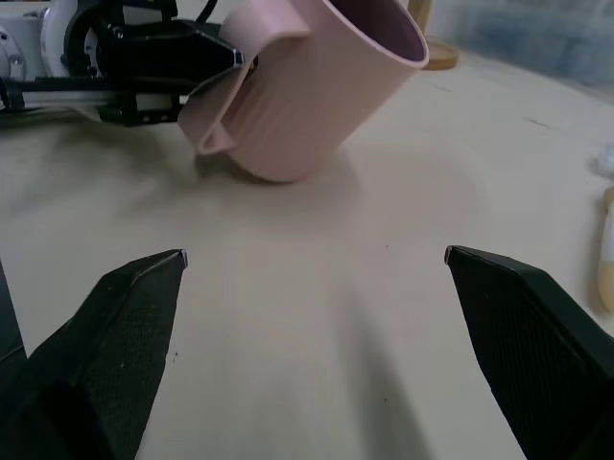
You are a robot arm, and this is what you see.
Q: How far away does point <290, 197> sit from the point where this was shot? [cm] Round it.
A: 21 cm
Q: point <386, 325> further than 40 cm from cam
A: no
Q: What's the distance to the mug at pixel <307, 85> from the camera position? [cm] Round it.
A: 17 cm
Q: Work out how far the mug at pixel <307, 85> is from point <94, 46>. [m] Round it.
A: 0.11 m
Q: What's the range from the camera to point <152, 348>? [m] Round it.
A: 0.08 m
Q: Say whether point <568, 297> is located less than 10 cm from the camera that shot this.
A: yes
